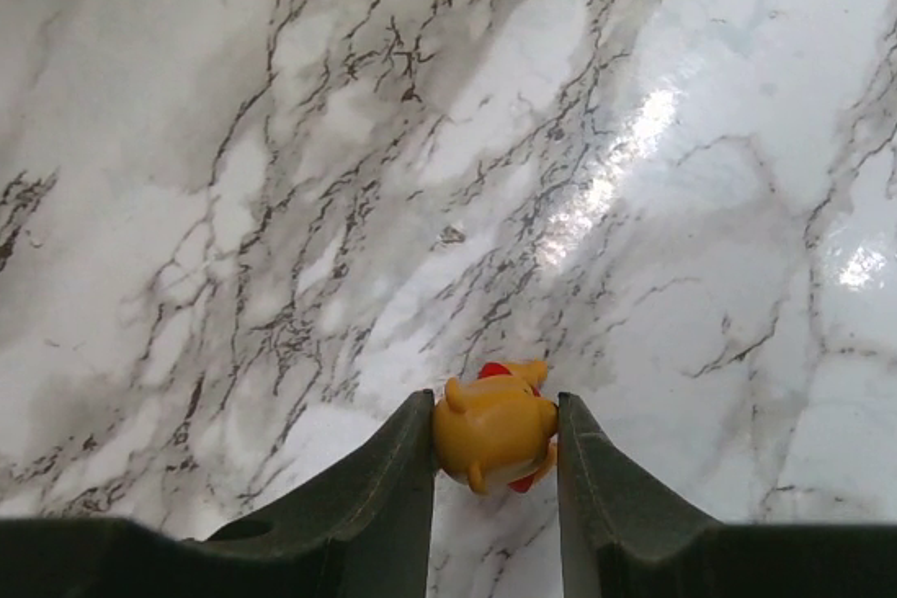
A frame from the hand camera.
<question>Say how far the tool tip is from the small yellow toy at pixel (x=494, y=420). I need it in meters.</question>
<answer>Approximately 0.018 m.</answer>
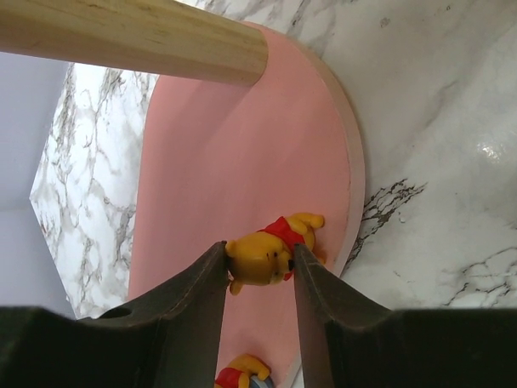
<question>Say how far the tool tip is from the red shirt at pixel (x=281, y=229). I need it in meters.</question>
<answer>Approximately 0.013 m.</answer>
